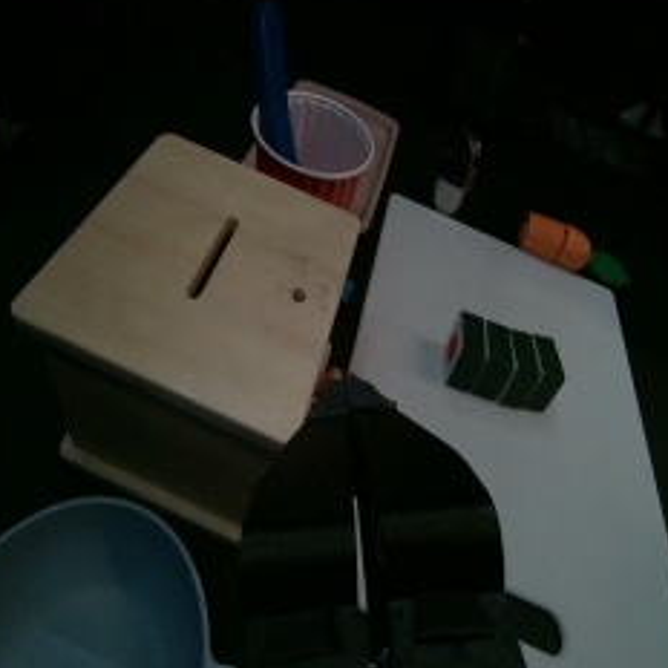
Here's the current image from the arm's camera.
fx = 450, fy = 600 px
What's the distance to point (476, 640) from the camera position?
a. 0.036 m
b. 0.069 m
b. 0.069 m
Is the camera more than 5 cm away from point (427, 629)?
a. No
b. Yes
b. Yes
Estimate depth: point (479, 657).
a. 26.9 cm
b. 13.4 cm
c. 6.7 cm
c. 6.7 cm
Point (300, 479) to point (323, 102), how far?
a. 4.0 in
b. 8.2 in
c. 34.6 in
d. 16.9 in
b. 8.2 in
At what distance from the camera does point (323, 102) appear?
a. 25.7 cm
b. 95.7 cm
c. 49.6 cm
a. 25.7 cm
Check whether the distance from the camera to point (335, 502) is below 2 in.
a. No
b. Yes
a. No
